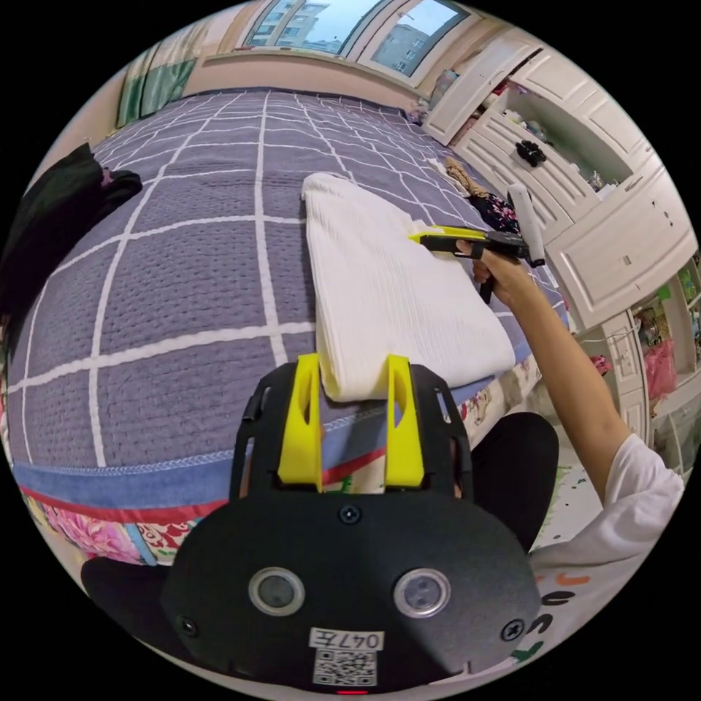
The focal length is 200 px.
| depth reading for pixel (300, 313) | 180 millimetres |
| distance from pixel (307, 293) to pixel (232, 339) | 82 millimetres |
| pixel (271, 345) z distance from camera | 159 millimetres |
| distance camera to pixel (232, 339) | 147 millimetres |
| measured depth of pixel (254, 295) | 167 millimetres |
| pixel (415, 524) camera depth | 42 millimetres |
| measured depth of pixel (307, 293) | 190 millimetres |
